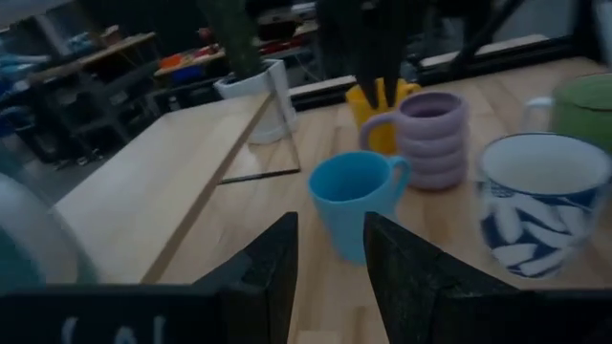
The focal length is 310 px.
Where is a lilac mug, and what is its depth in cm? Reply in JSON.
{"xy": [427, 118], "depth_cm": 34.3}
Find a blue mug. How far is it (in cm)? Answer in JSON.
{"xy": [354, 185], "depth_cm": 35.7}
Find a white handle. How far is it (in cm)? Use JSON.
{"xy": [542, 103], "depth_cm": 33.6}
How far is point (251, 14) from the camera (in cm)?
22.0
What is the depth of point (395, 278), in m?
0.08
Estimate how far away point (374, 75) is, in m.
0.21
